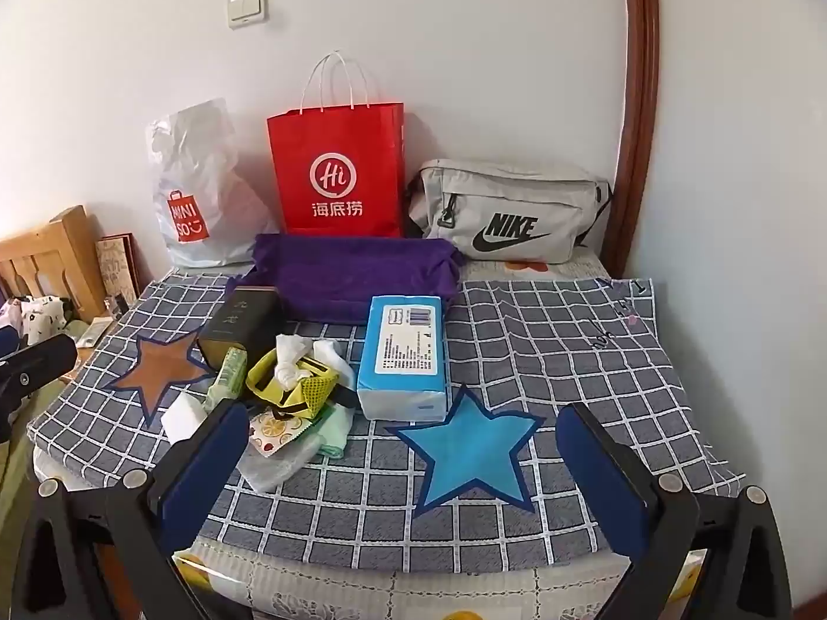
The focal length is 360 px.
Question: Hey, quick one: which is bigger in the real world, the blue tissue pack or the white Miniso bag located at 211,216?
A. the blue tissue pack
B. the white Miniso bag
Answer: B

Question: With the wrist camera held in place, toward which side should the white Miniso bag located at 211,216 be moved to centre it horizontally in the image?
A. right
B. left
Answer: A

Question: The grey Nike pouch is the target. Which way does the white Miniso bag located at 211,216 have to move in the image to reach it, right or left?
A. right
B. left
Answer: A

Question: Vertical direction only, in the image: which way is the white Miniso bag located at 211,216 from the blue tissue pack, up or down?
A. down
B. up
Answer: B

Question: Choose farther or closer: relative to the camera, which way must the white Miniso bag located at 211,216 move to reach the blue tissue pack?
A. farther
B. closer
Answer: B

